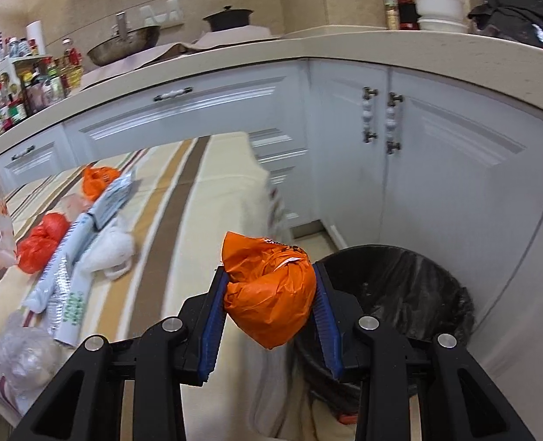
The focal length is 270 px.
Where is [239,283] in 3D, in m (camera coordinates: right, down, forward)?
(-0.013, 0.025, 0.105)

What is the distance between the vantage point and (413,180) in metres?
0.440

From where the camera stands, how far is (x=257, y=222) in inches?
11.26

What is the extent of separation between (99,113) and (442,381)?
35.33 inches

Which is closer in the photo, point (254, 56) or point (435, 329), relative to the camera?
point (435, 329)

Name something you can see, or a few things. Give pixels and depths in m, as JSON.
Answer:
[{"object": "red bag", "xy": [42, 240], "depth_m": 0.216}, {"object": "black-lined trash bin", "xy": [406, 294], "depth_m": 0.417}, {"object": "beige counter", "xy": [352, 40], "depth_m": 0.426}, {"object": "wok", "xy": [123, 45], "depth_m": 0.683}, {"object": "black pot", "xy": [228, 18], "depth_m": 0.783}, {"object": "crumpled orange plastic bag", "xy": [270, 294], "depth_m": 0.097}]

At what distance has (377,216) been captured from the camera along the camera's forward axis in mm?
610

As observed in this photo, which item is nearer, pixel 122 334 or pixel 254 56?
pixel 122 334

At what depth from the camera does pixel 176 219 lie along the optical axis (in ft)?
0.922

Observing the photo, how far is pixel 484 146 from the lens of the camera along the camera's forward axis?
25.9cm

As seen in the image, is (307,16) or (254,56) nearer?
(254,56)

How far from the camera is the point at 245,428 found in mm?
118

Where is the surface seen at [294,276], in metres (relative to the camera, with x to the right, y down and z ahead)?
(0.009, 0.022, 0.102)

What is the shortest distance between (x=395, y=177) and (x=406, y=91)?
18.0cm

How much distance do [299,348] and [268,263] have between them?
25.3 cm

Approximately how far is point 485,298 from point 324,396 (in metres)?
0.288

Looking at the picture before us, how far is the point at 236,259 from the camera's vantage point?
0.113 meters

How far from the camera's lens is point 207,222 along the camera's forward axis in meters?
0.268
